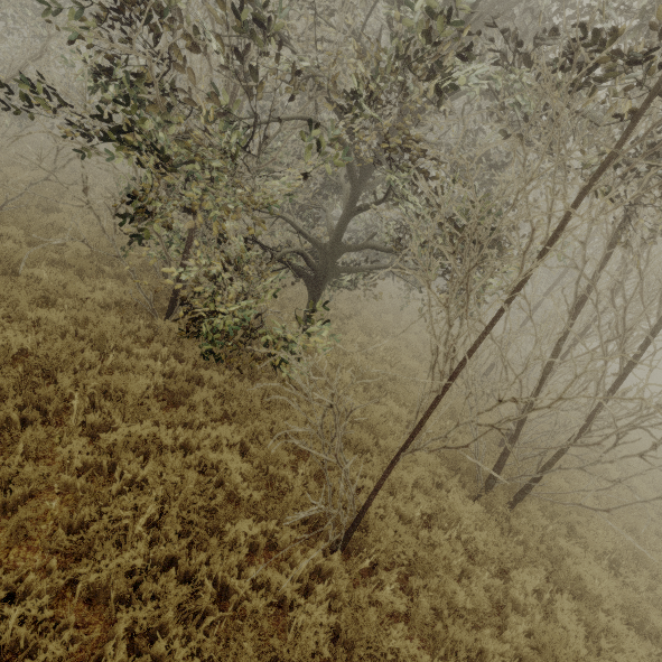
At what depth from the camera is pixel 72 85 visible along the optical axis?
15.3 metres

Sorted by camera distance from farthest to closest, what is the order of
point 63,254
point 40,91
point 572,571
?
point 63,254 → point 572,571 → point 40,91

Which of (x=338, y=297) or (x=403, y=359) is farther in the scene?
(x=338, y=297)

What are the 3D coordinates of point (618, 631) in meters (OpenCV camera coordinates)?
(4.20, 4.38, 5.32)

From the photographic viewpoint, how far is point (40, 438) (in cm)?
438

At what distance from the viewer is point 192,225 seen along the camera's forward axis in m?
4.84

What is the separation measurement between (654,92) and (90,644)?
6.51 metres

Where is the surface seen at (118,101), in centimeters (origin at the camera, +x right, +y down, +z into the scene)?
(-227, -244, 377)

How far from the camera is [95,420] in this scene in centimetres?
502

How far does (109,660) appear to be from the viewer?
9.53 feet

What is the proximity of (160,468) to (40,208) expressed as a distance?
1066cm

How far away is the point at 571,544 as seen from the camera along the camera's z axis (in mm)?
7150

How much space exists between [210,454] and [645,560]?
8.77 meters

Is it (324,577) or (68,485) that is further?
(324,577)

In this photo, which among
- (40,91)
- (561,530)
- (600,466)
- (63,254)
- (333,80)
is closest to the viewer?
(40,91)

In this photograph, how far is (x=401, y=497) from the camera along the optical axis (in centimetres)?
619

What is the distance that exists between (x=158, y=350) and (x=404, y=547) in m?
5.51

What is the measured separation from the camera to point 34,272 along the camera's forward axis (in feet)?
24.3

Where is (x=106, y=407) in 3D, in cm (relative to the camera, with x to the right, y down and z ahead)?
(-328, 111, 524)

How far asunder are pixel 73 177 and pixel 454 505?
56.8 ft

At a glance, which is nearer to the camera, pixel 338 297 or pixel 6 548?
pixel 6 548

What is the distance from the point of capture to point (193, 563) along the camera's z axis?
157 inches

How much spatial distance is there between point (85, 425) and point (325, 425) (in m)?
3.80
